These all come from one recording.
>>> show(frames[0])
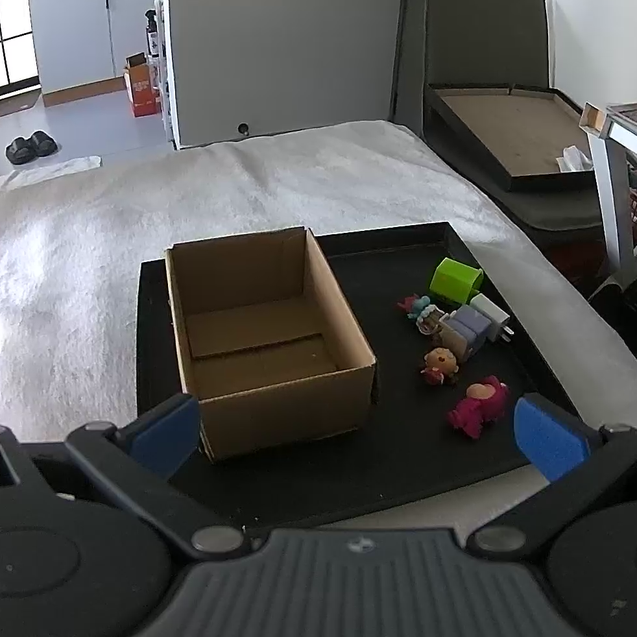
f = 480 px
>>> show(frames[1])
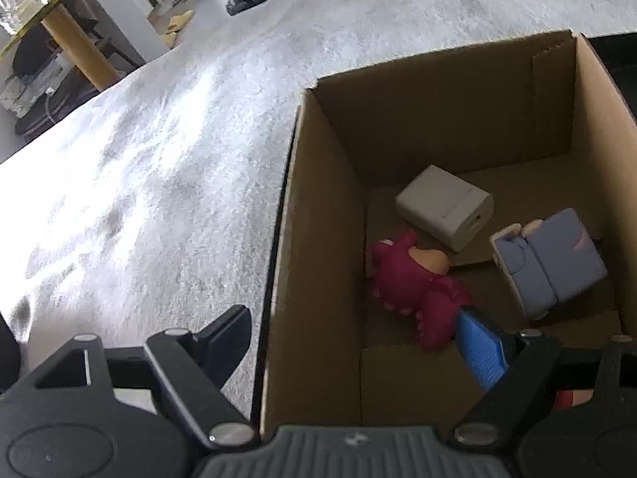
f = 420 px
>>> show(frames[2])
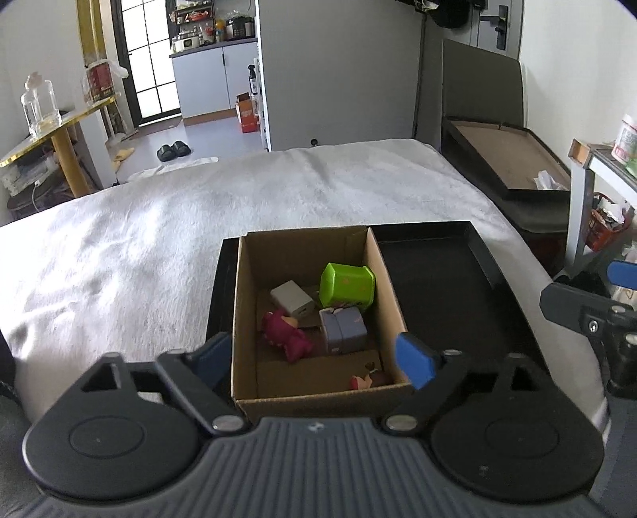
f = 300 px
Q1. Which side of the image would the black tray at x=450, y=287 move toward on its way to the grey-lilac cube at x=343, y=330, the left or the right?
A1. left

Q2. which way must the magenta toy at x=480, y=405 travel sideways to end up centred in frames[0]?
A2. left

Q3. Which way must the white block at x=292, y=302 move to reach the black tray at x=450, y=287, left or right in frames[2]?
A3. right

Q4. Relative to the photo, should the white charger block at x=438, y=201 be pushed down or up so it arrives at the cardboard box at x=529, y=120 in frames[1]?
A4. up

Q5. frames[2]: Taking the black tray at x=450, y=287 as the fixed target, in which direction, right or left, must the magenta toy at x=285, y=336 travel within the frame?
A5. right

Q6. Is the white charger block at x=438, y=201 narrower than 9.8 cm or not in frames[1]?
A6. yes

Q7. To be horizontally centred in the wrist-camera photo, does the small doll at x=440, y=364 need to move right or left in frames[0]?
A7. left

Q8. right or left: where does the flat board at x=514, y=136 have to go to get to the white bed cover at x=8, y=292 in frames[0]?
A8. left

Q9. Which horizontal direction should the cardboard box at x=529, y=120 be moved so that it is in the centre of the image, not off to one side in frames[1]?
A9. left

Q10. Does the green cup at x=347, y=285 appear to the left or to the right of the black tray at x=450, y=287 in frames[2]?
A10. left

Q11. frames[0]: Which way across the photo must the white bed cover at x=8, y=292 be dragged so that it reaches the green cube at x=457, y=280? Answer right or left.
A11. right

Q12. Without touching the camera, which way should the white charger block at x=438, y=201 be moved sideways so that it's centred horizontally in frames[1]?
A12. left

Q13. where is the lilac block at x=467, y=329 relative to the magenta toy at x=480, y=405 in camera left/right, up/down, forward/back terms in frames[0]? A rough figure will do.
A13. 0 cm to the left, 7 cm up, 5 cm forward

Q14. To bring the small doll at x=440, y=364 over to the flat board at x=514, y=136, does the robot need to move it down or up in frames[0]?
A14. up

